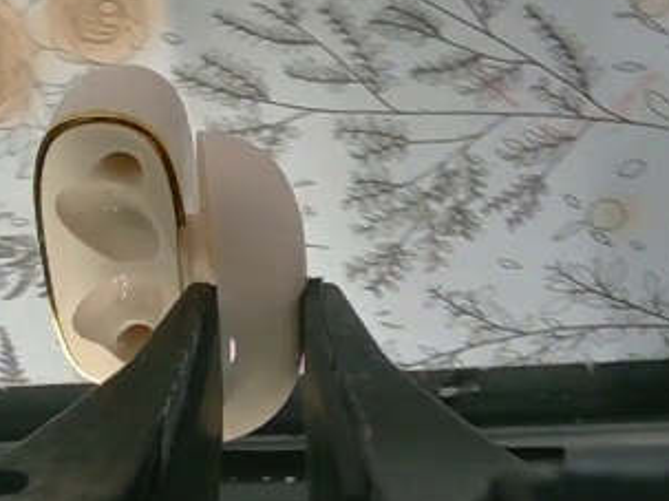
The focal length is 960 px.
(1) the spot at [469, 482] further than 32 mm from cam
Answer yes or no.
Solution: Yes.
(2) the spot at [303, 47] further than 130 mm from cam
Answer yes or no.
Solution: Yes.
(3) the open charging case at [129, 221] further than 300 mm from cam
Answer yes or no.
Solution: No.
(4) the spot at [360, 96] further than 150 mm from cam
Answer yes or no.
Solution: Yes.
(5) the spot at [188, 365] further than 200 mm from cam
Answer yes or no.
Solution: No.
